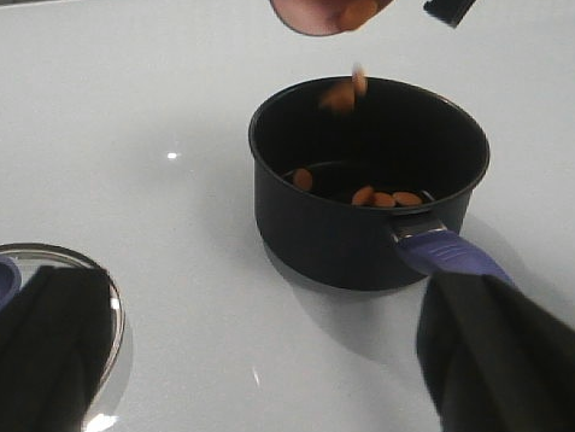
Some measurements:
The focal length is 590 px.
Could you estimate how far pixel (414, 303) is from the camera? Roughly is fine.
42 centimetres.
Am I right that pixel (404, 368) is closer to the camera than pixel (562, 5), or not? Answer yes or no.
Yes.
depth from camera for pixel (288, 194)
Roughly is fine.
38 centimetres.
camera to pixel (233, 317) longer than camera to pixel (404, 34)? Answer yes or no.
No.
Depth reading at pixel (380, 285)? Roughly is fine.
42 centimetres.
